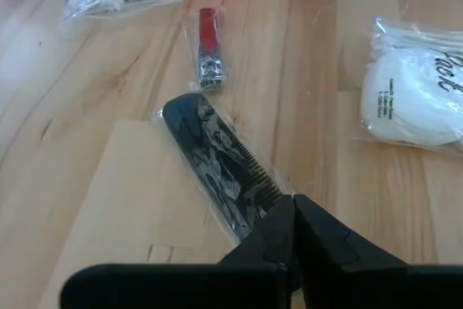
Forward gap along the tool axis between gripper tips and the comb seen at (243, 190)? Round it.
Around 3 centimeters.
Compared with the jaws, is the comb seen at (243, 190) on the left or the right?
Left.
